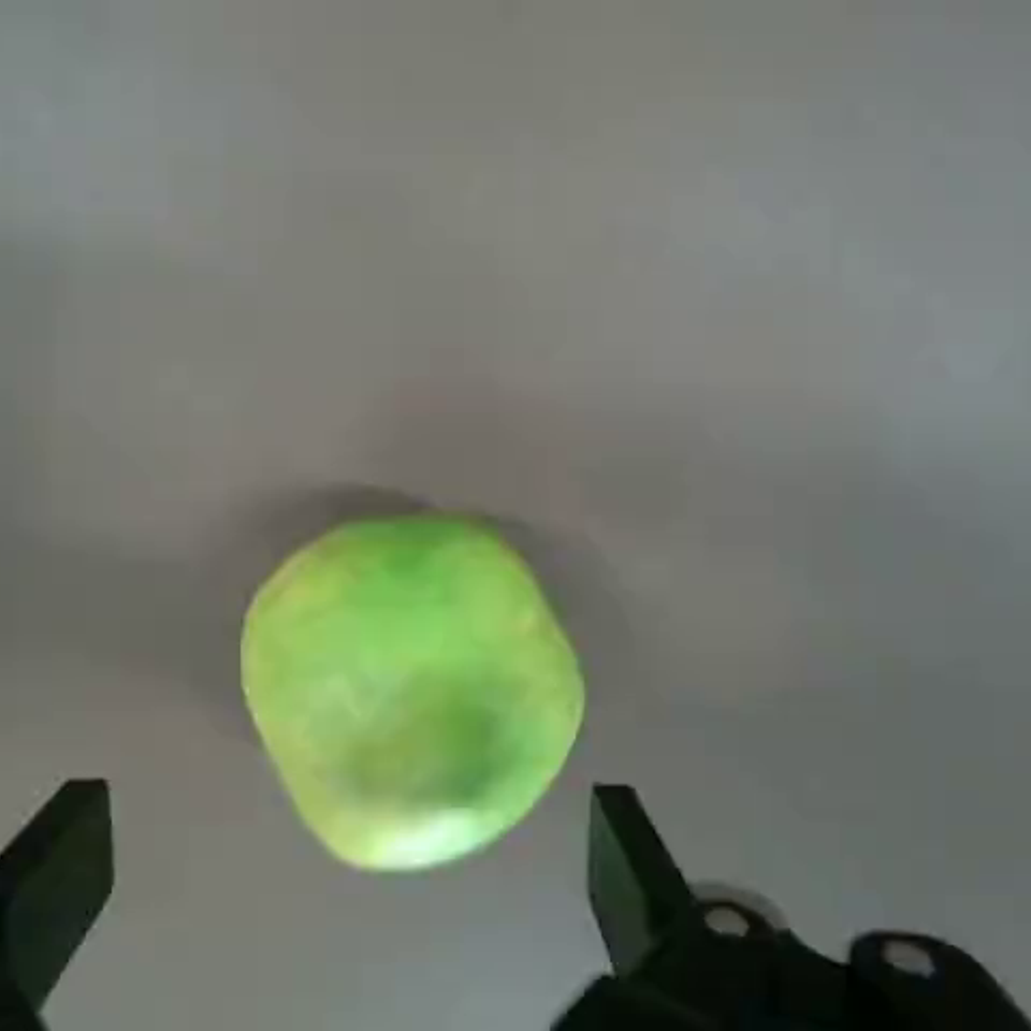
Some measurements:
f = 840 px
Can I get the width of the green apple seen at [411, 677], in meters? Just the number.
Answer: 0.071
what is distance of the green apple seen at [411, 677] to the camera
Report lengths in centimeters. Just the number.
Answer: 17.4
